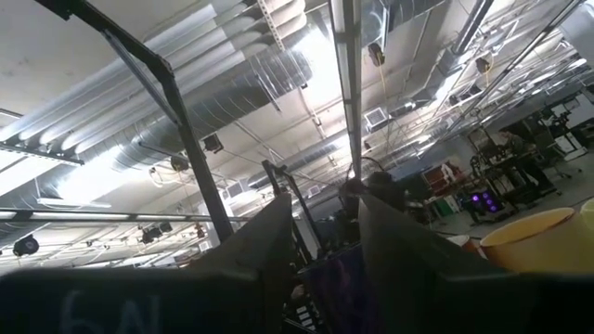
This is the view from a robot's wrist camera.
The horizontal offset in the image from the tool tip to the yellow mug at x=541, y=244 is 21.3 centimeters to the right.
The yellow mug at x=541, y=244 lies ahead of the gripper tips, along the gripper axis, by 13.2 centimeters.
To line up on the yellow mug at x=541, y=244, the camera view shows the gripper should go down.
